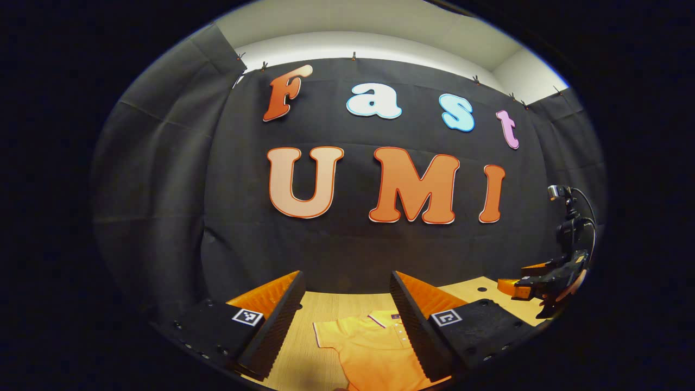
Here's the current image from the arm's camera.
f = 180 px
**The spot at pixel (x=382, y=181) to the spot at pixel (x=387, y=193), how far? [inches] Reply in plain English.**
Roughly 2.1 inches.

**Is the spot at pixel (x=439, y=262) at less than 20 inches from the camera? Return a boolean.**
False

**depth from camera for the spot at pixel (x=382, y=181)
[inches] Reply in plain English.**
It's 25.5 inches away.

**What's the z-distance of the spot at pixel (x=393, y=170) from the camera? [inches] Reply in plain English.**
Estimated at 25.5 inches.

**Camera-to-spot at pixel (x=425, y=181) range? [inches] Reply in plain English.**
25.6 inches, roughly.

